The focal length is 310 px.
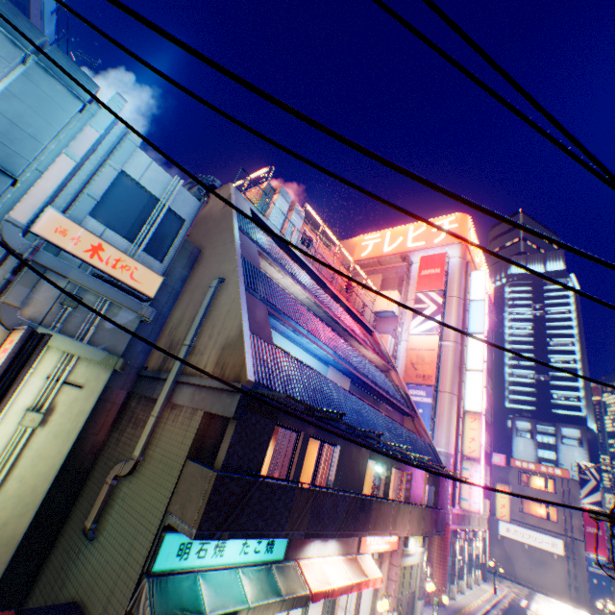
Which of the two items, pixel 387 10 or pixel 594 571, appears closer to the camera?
pixel 387 10

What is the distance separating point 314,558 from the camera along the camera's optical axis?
34.1 feet

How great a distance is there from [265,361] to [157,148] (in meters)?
6.47

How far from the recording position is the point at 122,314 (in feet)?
26.1

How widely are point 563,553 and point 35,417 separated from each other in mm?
49877

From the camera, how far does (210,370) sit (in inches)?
328

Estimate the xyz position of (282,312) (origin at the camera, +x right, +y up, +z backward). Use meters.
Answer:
(-0.92, -0.20, -11.57)

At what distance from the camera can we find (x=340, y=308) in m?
20.0

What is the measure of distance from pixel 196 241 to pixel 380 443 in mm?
11673

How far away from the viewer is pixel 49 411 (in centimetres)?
670

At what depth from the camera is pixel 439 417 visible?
79.7 ft

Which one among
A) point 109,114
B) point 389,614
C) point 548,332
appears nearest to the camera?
point 109,114

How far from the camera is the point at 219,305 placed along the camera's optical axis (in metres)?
9.78

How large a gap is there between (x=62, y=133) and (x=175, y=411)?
7.32m

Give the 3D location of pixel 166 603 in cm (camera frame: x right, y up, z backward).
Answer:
(-285, -601, -623)

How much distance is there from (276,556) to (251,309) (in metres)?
7.31

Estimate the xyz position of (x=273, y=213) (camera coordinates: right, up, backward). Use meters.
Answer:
(-1.92, 5.28, -17.34)

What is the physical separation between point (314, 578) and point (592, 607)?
1668 inches

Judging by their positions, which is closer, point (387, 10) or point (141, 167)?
point (387, 10)

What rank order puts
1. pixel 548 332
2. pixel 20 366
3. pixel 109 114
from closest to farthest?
1. pixel 20 366
2. pixel 109 114
3. pixel 548 332

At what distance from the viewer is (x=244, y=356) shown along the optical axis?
7.81 metres

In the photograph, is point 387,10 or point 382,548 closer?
point 387,10

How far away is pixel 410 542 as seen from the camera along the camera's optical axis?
1633 centimetres
